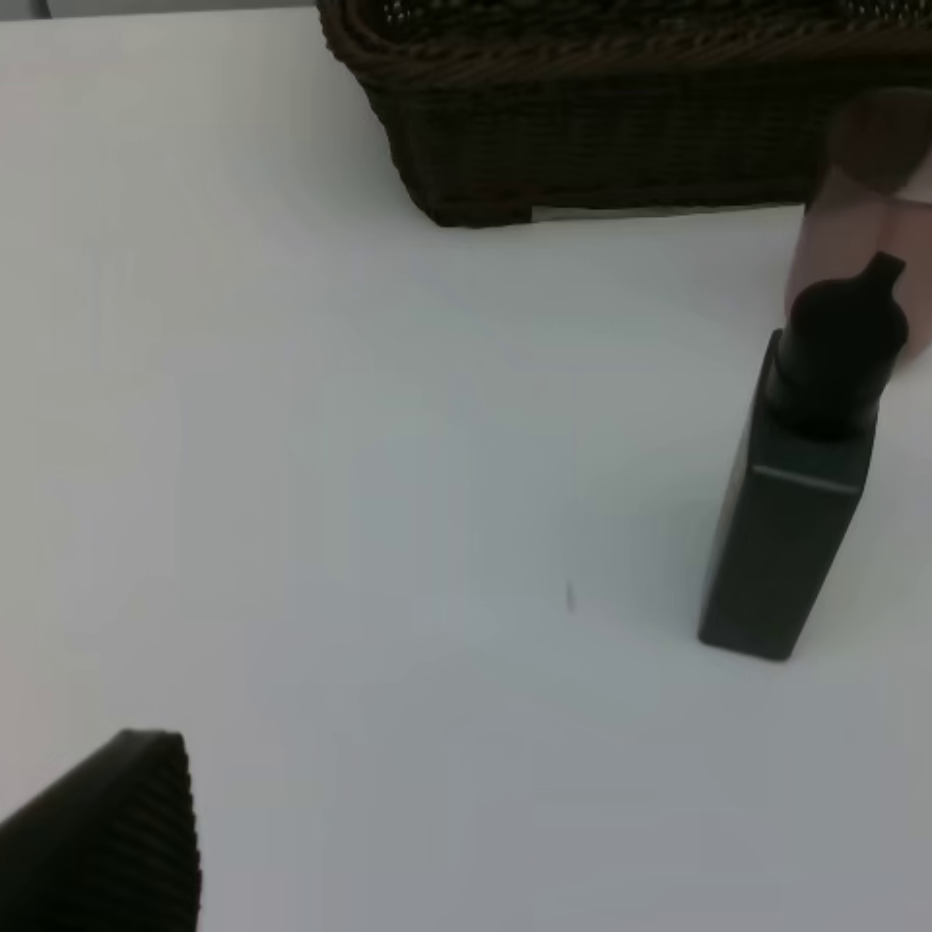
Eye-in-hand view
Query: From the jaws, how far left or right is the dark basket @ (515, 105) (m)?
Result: 0.013 meters to the left
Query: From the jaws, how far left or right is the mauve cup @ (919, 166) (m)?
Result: 0.145 meters to the right
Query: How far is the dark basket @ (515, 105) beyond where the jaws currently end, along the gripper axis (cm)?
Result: 38.6 centimeters
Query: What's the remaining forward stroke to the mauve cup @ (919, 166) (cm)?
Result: 37.0 centimeters
